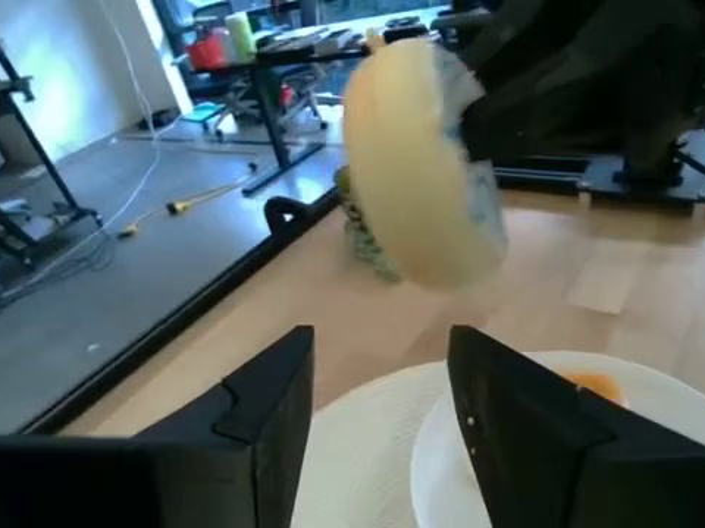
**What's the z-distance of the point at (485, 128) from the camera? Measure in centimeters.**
The point at (485, 128) sits about 15.6 centimeters away.

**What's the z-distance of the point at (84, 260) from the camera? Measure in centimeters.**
The point at (84, 260) sits about 270.1 centimeters away.

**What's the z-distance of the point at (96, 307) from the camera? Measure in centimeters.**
The point at (96, 307) sits about 221.0 centimeters away.

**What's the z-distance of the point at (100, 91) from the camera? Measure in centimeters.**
The point at (100, 91) sits about 457.7 centimeters away.

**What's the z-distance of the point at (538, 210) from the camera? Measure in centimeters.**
The point at (538, 210) sits about 56.6 centimeters away.

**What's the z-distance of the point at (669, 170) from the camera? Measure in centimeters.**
The point at (669, 170) sits about 51.4 centimeters away.

